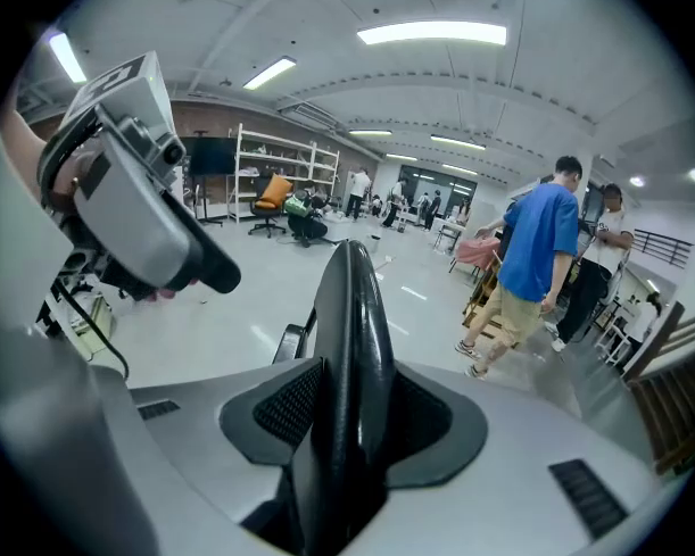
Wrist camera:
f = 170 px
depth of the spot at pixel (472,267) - 3.4 m
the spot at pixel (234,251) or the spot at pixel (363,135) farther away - The spot at pixel (363,135)
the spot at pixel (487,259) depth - 2.5 m
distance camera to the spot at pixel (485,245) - 2.5 m
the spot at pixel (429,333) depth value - 1.5 m
